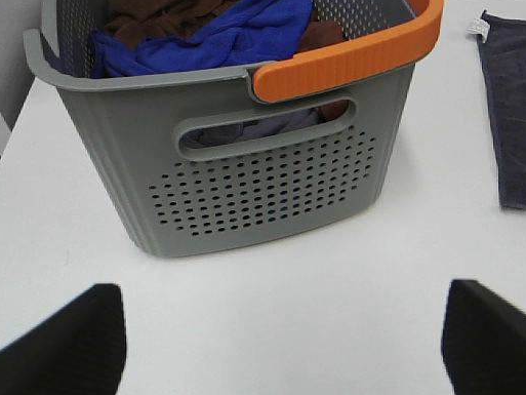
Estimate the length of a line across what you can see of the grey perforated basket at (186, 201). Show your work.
Physical size ≈ 22.2 cm
Opposite edges: (68, 108), (402, 108)
Size in pixels = 402 - 68 = 334 px
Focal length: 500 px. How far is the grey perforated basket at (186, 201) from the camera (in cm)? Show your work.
Depth = focal length · physical size / size in pixels = 500 · 22.2 / 334 = 33.2 cm
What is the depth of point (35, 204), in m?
0.472
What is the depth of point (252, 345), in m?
0.376
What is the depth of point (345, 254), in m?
0.427
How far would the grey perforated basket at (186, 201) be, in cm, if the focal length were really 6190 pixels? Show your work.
Depth = focal length · physical size / size in pixels = 6190 · 22.2 / 334 = 411.4 cm
